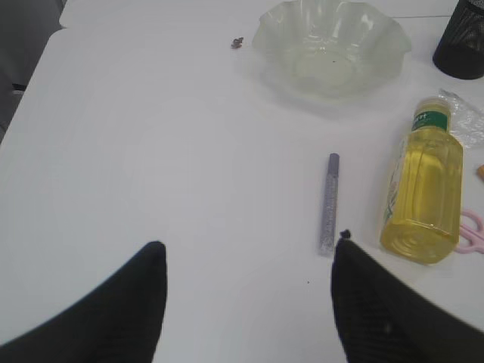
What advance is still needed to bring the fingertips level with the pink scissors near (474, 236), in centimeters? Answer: Still 23.2 centimeters.
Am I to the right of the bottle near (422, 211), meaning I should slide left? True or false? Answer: False
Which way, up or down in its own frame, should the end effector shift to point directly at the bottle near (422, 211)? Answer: To aim directly at the bottle near (422, 211), the end effector must shift, in its own frame, down.
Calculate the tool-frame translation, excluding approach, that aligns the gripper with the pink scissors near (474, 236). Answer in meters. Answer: Go 0.231 meters to the right and 0.123 meters down.
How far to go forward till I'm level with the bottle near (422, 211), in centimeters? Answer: 20.6 centimeters forward.
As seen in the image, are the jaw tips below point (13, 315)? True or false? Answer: False.
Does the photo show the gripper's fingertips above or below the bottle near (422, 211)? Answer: The gripper's fingertips appear below the bottle near (422, 211) in the photo.
